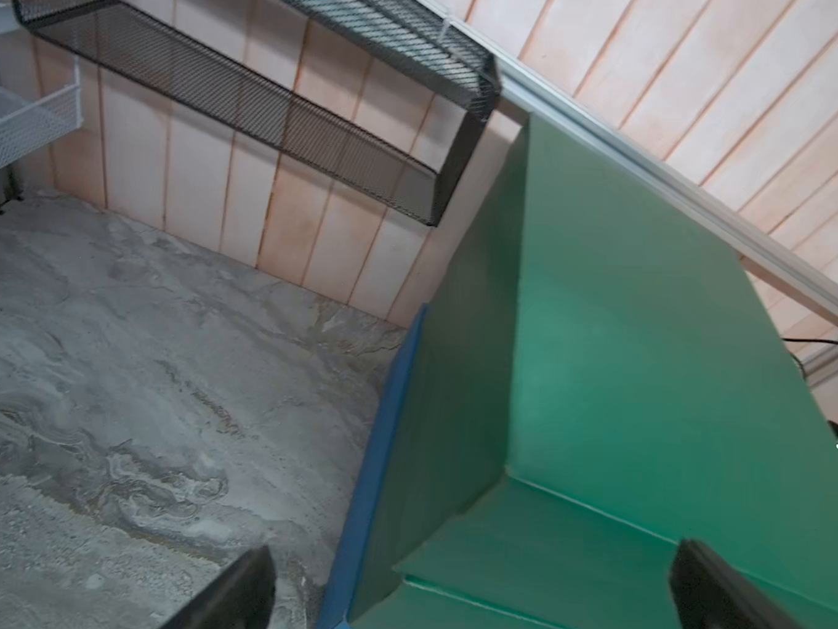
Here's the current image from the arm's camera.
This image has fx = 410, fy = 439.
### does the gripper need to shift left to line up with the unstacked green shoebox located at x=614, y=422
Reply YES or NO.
NO

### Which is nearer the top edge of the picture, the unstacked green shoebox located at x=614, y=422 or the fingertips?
the unstacked green shoebox located at x=614, y=422

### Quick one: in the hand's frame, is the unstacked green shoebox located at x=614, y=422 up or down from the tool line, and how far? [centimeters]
2.6 cm down

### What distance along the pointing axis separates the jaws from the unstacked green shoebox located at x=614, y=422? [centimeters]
7.9 cm

